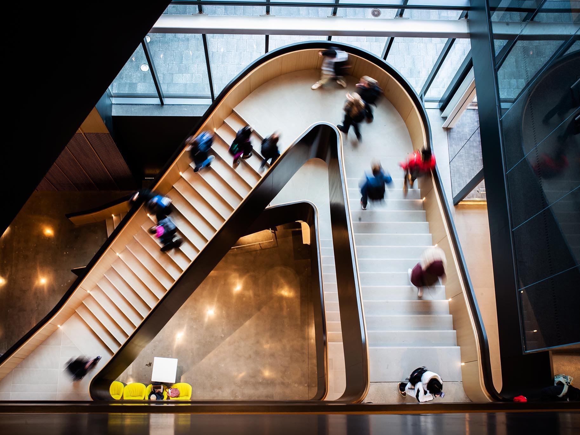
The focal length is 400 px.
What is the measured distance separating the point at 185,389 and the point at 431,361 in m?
7.62

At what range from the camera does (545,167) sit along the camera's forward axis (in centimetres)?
657

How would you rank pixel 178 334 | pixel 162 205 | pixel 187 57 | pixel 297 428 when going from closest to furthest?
pixel 297 428 → pixel 162 205 → pixel 187 57 → pixel 178 334

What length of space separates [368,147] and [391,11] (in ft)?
11.6

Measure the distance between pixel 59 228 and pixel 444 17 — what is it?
14.7 meters

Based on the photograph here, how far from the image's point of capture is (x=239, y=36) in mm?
10966

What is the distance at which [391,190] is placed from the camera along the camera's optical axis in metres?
9.11

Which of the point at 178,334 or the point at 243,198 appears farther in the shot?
the point at 178,334

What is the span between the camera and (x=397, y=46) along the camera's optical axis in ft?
36.8

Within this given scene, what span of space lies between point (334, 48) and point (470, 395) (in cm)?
862

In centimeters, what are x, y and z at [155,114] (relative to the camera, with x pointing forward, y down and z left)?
(1159, -301, 396)

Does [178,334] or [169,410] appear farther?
[178,334]

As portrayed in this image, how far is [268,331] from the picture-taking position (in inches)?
514

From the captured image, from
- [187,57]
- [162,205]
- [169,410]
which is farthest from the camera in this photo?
[187,57]

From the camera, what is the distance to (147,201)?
29.9ft

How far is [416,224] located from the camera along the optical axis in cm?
838

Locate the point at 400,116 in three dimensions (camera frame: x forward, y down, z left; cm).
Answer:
(1059, -267, -293)

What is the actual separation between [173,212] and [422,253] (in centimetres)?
574

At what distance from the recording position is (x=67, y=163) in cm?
1276

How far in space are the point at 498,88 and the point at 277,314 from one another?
9.06 m

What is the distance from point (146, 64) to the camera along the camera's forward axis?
10.9 metres

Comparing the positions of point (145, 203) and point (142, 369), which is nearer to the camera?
point (145, 203)

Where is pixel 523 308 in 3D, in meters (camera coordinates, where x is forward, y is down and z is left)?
(6.82, 1.55, -3.95)
